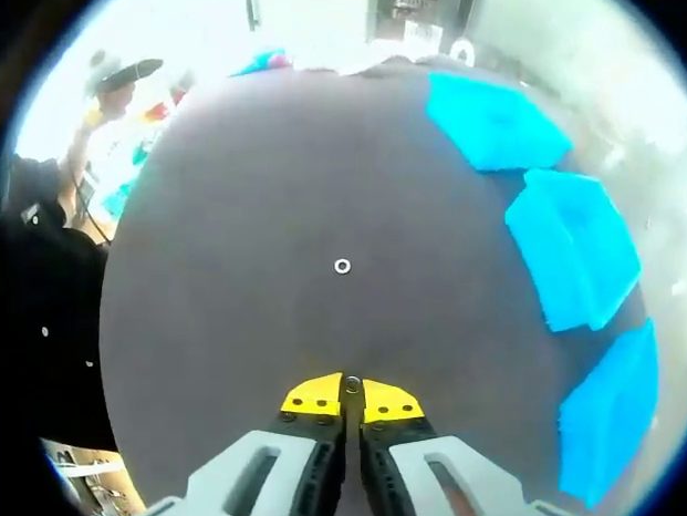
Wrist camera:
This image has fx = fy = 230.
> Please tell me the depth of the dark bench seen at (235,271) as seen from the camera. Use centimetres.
14.8 centimetres
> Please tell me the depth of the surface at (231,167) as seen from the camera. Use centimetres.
19.1 centimetres
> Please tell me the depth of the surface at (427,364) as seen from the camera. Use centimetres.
12.2 centimetres
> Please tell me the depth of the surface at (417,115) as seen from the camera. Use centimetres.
22.6 centimetres
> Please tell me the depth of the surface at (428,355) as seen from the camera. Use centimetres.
12.5 centimetres
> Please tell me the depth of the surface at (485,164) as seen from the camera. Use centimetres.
18.0 centimetres
